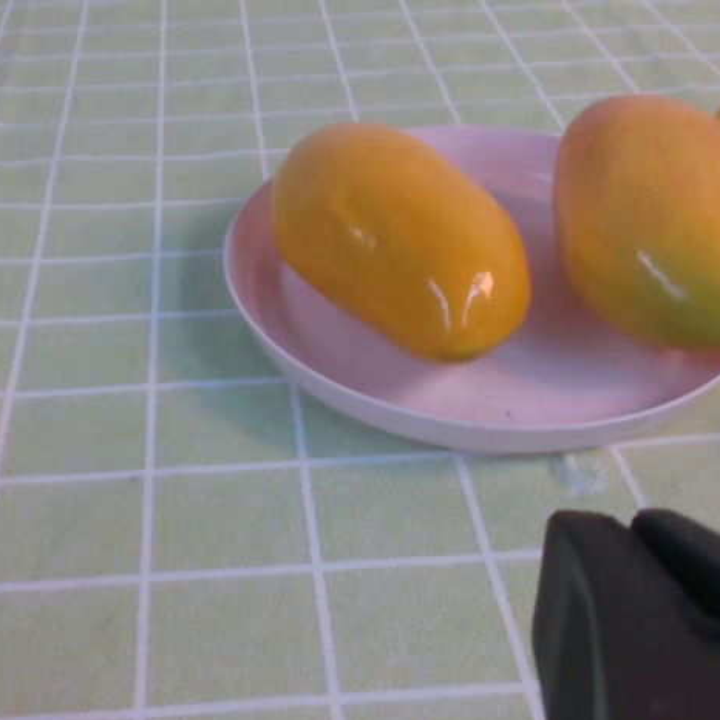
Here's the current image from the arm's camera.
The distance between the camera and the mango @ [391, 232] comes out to 0.298 meters.
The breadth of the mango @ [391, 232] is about 0.064 meters.
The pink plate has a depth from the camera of 0.315 meters.
